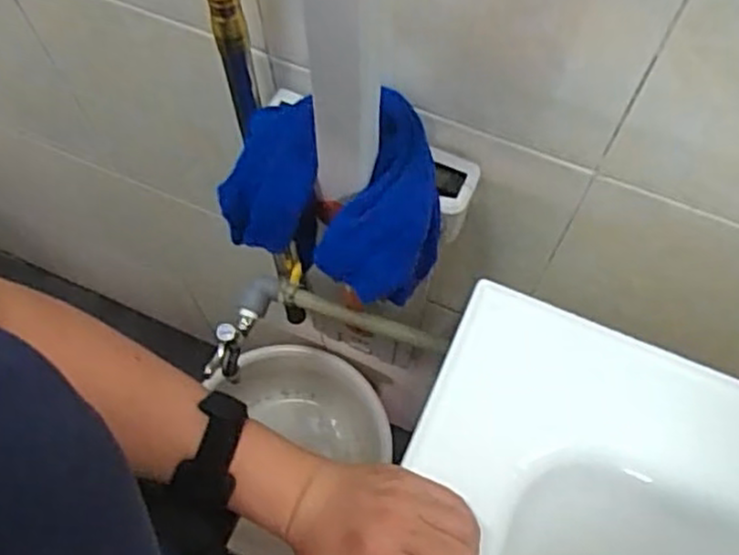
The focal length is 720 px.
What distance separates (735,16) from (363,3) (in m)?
0.204

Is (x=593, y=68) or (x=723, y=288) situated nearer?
(x=593, y=68)

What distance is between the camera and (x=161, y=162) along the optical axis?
791 mm

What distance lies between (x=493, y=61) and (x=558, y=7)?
0.058 metres

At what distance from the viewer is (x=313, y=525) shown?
16.18 inches

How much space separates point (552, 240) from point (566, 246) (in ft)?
0.040

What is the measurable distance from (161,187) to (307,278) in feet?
0.685

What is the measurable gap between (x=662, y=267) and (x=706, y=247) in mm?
48

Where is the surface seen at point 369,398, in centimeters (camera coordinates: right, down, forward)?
(-0.1, 19.9, 118.3)

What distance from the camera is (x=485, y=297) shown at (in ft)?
1.644

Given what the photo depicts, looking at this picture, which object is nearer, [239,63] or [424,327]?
[239,63]

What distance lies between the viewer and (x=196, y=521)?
0.439 m

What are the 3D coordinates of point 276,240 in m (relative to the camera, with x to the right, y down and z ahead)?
(-0.071, -0.028, 0.552)

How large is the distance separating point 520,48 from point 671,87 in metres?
0.086

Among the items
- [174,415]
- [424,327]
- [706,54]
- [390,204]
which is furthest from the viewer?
[424,327]

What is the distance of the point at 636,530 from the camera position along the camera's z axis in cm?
49.0

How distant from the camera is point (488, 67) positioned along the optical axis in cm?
43.5

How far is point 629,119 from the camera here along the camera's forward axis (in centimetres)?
43.0

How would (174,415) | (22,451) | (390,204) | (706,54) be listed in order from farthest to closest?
(390,204) → (174,415) → (706,54) → (22,451)

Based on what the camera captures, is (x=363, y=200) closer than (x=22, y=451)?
No

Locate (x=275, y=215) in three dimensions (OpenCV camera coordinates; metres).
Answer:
(-0.070, -0.046, 0.539)

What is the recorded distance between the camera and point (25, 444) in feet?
0.838

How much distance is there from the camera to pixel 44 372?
0.279m
